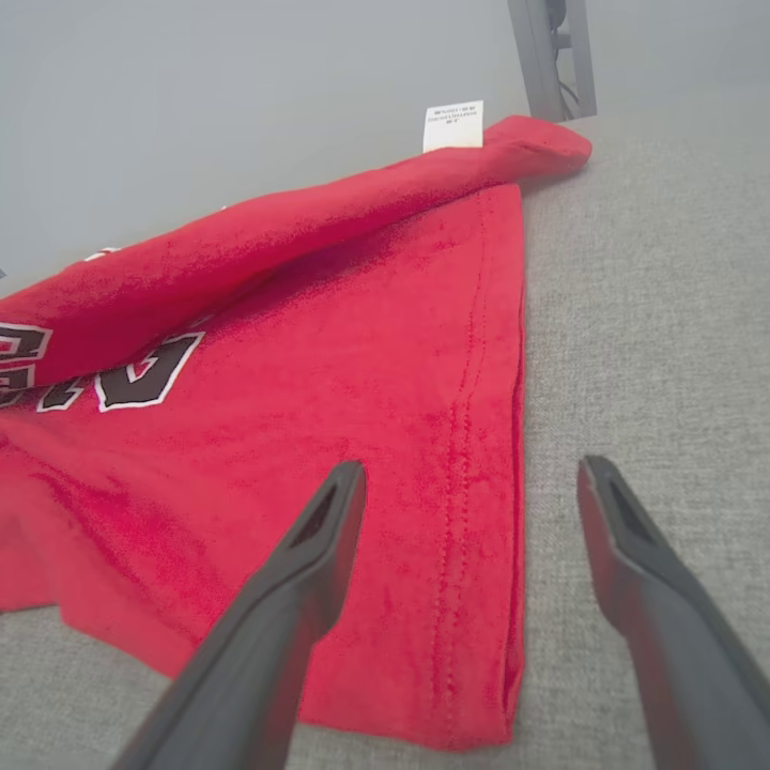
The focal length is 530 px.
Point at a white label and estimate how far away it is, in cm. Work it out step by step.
Position in the image: (455, 126)
Endpoints: (423, 129), (482, 123)
Apparent size = √((482 − 423)² + (129 − 123)²) = 59 px
True size ≈ 2.5 cm
Distance = focal length × true size / apparent size = 530 × 2.5 / 59 = 22.5 cm
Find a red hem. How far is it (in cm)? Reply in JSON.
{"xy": [475, 502], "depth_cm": 12.5}
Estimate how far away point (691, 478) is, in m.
0.117
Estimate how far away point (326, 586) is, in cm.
7.8
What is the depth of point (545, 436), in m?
0.136
